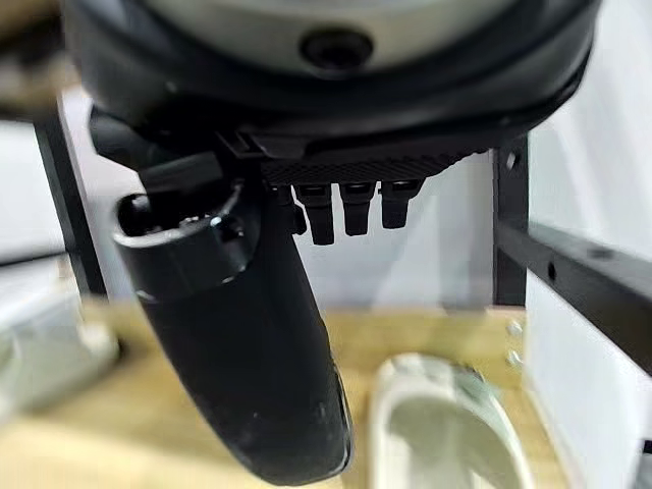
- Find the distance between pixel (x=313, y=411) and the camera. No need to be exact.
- I'd say 78 mm.
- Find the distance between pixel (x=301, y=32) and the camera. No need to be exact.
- I'd say 40 mm.
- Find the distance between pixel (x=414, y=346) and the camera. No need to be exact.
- I'd say 278 mm.
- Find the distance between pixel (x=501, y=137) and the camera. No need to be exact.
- I'd say 56 mm.
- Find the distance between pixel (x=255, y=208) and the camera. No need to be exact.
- I'd say 60 mm.
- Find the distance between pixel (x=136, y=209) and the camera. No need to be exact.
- I'd say 61 mm.
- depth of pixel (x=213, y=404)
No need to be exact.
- Pixel (x=213, y=404) sits about 70 mm away.
